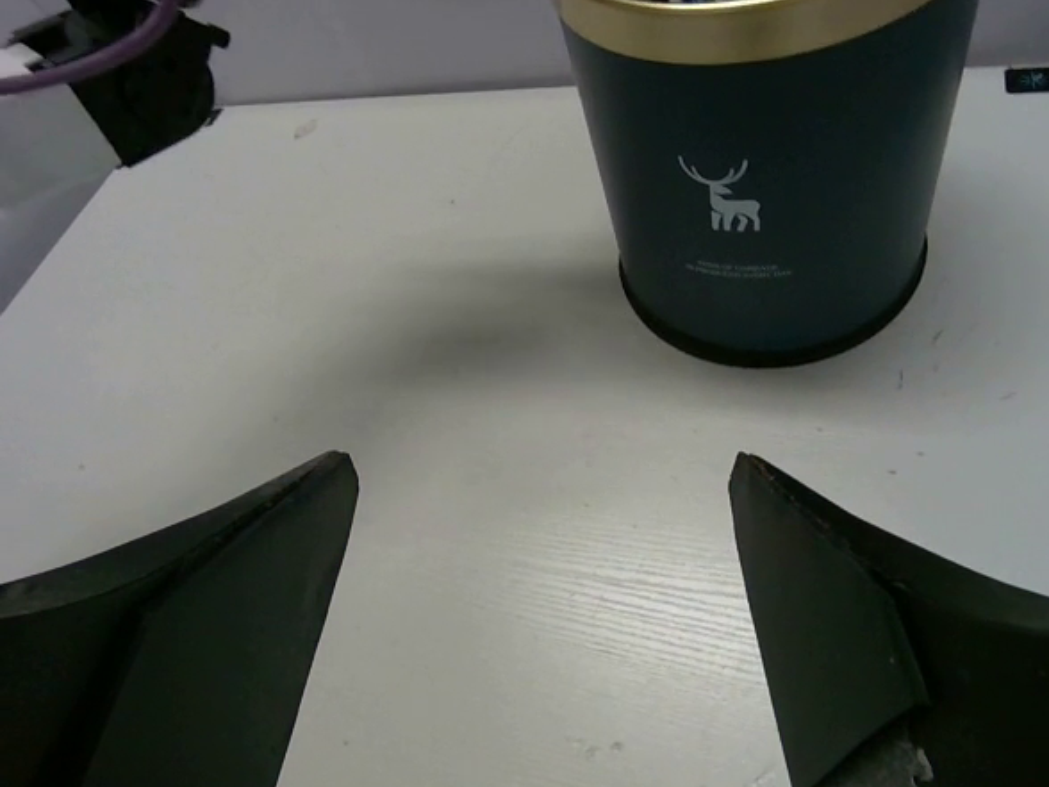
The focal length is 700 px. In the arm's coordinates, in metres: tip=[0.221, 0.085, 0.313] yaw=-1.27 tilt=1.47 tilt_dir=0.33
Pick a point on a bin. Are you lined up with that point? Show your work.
Bin: pixel (771, 131)
Where the gripper would land if it went straight down: (694, 705)
Offset right in the image ≈ 0.079 m
Offset up in the image ≈ 0.221 m
Image right, in the arm's axes = (cos(yaw), sin(yaw)) = (cos(-1.27), sin(-1.27)) = (0.296, -0.955)
Image up, in the arm's axes = (-sin(yaw), cos(yaw)) = (0.955, 0.296)
Move = offset right × image right + offset up × image up = 0.079 × (0.296, -0.955) + 0.221 × (0.955, 0.296) = (0.234, -0.010) m
Goal = tip + move = (0.221, 0.085) + (0.234, -0.010) = (0.455, 0.075) m
Length of the move = √(0.234² + (-0.010)²) = 0.234 m
Lined up (within 0.02 m)? 0.234 ≥ 0.02, so no
